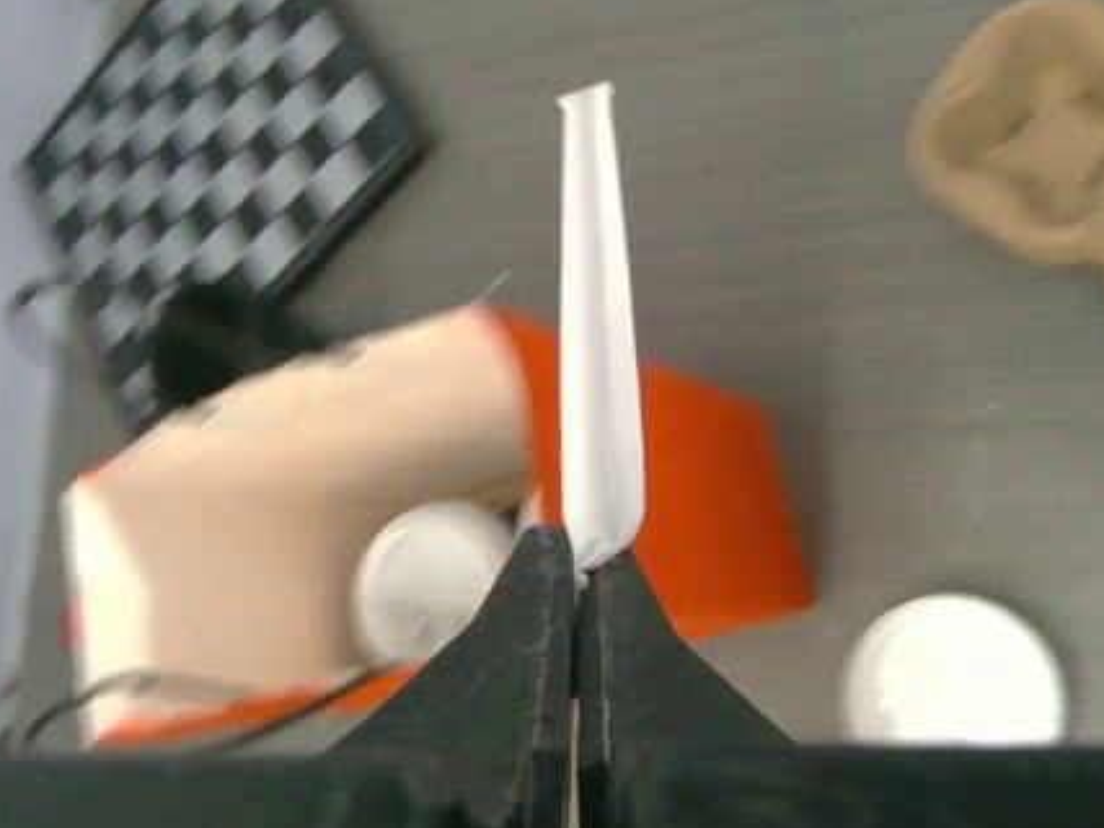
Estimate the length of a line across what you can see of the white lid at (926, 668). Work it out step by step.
Real size ≈ 9.3 cm
Edges: (846, 668), (1058, 668)
Apparent size = 1058 - 846 = 212 px
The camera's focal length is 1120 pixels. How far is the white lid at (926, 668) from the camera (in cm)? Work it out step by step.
Distance = focal length × real size / apparent size = 1120 × 9.3 / 212 = 49.1 cm
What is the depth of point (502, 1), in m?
0.742
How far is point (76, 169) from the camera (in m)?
0.906
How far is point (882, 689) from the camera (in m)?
0.515
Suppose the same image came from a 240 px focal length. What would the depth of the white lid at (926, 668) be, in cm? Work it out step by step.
Distance = focal length × real size / apparent size = 240 × 9.3 / 212 = 10.5 cm
